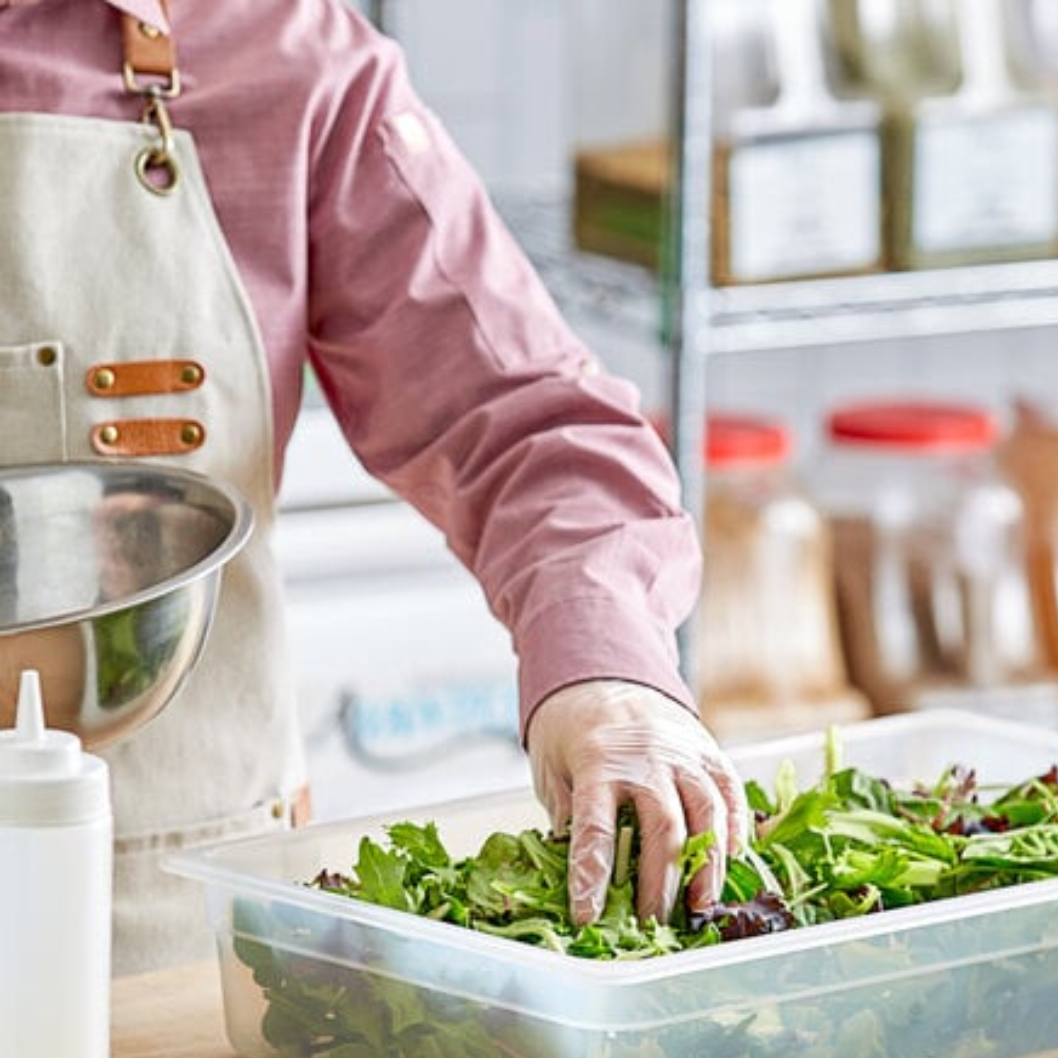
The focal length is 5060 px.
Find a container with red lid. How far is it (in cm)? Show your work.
Location: (765, 590)
Edge pixels: (746, 416), (782, 731)
Span in the image = √((782 - 746)² + (731 - 416)²) = 317 px
Real span ≈ 22.9 cm
Distance = focal length · real span / span in the image = 5060 · 22.9 / 317 = 365.5 cm
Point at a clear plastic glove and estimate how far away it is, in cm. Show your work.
Location: (644, 775)
Edge pixels: (566, 687), (707, 906)
Span in the image = √((707 - 566)² + (906 - 687)²) = 260 px
Real span ≈ 12.1 cm
Distance = focal length · real span / span in the image = 5060 · 12.1 / 260 = 235.5 cm
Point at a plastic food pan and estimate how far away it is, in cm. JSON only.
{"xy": [792, 983], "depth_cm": 224.4}
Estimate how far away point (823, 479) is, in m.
3.767
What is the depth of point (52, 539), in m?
2.498
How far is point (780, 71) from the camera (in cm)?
346.7
